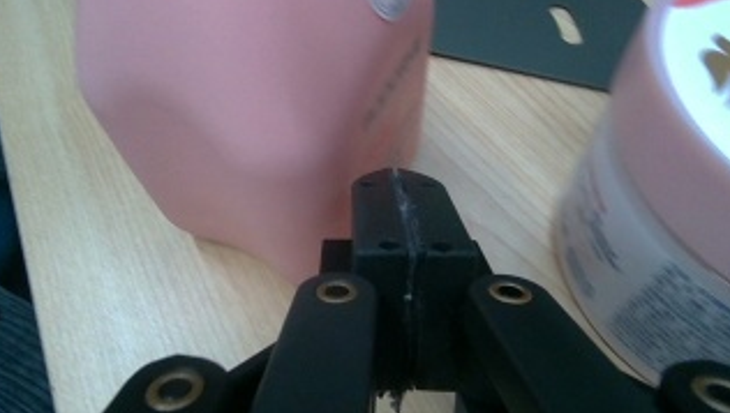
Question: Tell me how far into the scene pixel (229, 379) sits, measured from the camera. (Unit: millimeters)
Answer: 62 mm

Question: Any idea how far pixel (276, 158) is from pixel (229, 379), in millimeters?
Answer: 54 mm

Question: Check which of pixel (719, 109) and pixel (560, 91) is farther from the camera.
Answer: pixel (560, 91)

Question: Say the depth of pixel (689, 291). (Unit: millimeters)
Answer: 103 mm

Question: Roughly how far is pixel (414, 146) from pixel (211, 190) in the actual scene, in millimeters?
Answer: 71 mm

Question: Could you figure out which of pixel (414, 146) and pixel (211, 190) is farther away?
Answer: pixel (414, 146)

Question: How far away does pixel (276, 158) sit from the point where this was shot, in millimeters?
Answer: 106 mm

